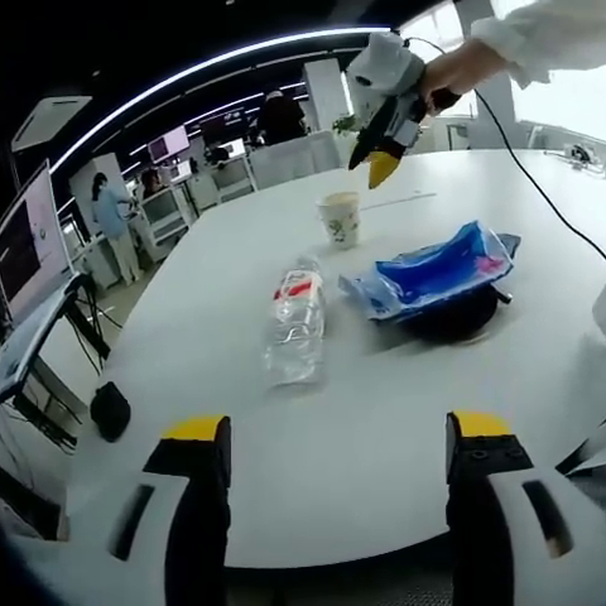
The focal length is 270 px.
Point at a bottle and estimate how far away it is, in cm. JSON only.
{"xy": [294, 354], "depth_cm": 24.6}
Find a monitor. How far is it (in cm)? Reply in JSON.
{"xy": [173, 142], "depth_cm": 251.0}
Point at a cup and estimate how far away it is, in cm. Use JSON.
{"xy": [338, 213], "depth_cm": 39.3}
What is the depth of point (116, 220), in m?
2.354
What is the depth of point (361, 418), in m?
0.202
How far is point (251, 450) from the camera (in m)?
0.193
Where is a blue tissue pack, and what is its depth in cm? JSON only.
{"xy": [403, 287], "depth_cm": 25.8}
